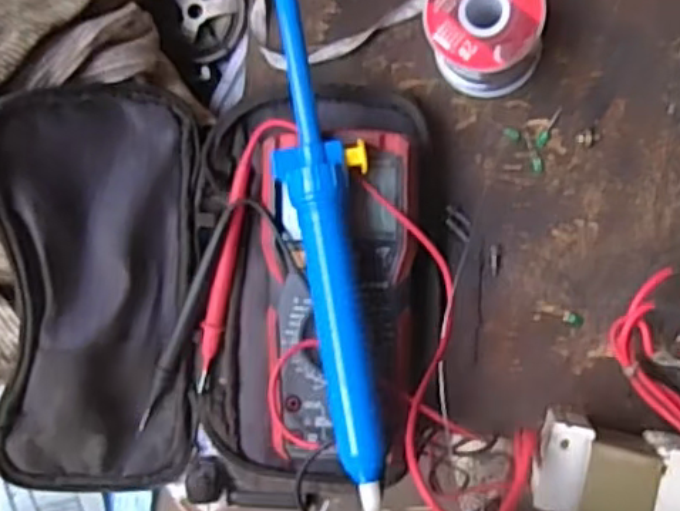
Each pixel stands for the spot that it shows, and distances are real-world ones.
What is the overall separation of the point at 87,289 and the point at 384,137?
0.191m

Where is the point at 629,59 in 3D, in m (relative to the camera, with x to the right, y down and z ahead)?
(0.170, -0.115, 0.472)

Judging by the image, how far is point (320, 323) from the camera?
430mm

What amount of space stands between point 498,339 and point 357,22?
21.2 centimetres

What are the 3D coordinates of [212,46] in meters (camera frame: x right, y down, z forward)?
(-0.081, -0.133, 0.528)

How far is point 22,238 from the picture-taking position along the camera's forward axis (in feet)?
1.484

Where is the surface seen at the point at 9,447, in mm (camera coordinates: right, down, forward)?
(-191, 111, 492)

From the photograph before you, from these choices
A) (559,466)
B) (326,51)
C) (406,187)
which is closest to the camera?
(559,466)

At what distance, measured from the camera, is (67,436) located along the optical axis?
492mm

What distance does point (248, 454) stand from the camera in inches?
19.39

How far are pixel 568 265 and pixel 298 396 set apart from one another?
174 millimetres

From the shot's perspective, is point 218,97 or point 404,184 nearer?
point 404,184

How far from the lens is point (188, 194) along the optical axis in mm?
488

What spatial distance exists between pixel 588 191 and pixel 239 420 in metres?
0.248

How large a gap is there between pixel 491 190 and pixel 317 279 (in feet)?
0.419

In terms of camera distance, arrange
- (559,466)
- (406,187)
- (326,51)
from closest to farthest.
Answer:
(559,466) → (406,187) → (326,51)

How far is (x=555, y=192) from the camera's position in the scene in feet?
1.572

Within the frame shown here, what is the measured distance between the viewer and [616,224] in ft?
1.537

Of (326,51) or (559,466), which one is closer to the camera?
(559,466)

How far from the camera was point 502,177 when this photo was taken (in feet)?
1.592

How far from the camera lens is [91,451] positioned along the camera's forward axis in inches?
19.65

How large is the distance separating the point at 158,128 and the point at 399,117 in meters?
0.140
